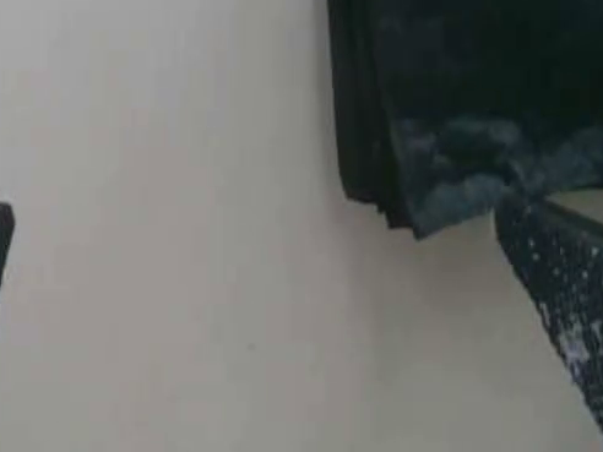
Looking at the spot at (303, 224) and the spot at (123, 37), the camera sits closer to the spot at (123, 37).
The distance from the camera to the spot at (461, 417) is 0.570 m.
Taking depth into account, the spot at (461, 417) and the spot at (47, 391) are 0.368 m apart.
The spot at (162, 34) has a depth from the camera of 0.447 m.
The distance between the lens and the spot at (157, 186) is 0.481 m.
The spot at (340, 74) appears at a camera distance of 0.450 m.
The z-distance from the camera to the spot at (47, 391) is 0.512 m.
